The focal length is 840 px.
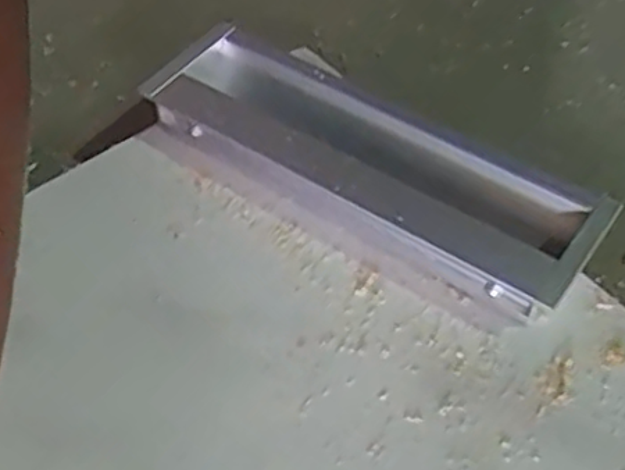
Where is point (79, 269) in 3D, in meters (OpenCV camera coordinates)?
(-0.059, 0.009, 0.213)

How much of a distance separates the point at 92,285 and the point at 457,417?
0.10 m

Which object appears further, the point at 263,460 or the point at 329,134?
the point at 329,134

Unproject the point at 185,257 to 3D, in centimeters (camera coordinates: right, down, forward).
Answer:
(-3.3, 0.6, 22.1)

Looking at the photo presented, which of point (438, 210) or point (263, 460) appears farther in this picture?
point (438, 210)

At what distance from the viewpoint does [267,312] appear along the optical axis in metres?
0.21

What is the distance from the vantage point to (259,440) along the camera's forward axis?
7.47 inches

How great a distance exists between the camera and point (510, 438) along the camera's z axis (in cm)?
18.9

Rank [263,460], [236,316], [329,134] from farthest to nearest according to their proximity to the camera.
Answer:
[329,134] > [236,316] > [263,460]

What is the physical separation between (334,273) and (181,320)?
0.134 feet

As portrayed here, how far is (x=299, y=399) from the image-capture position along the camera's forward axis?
7.72 inches

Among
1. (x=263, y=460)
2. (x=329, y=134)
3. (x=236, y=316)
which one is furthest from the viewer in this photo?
(x=329, y=134)

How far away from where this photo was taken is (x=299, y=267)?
21.7cm

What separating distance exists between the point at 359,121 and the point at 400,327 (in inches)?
2.49

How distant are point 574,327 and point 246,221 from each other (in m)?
0.09

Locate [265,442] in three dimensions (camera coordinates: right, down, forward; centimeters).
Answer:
(-1.1, 4.7, 18.9)

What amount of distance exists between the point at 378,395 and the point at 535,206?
6.5 centimetres

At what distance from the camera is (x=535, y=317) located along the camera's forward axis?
208 mm

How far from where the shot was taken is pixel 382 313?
0.21 m

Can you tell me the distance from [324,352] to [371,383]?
14mm

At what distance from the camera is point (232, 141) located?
0.751 ft

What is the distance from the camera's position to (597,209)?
21.1 cm
